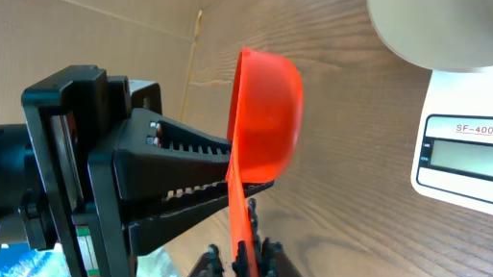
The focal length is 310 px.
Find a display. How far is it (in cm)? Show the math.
Pixel: (485, 160)
Endpoints: (471, 172), (475, 145)
Span in pixels = √((475 - 471)² + (172 - 145)²) = 27 px
True span ≈ 1.9 cm
Distance = focal length · true span / span in pixels = 310 · 1.9 / 27 = 21.8 cm
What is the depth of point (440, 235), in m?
0.24
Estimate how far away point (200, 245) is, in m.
0.64
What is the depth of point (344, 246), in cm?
31.6
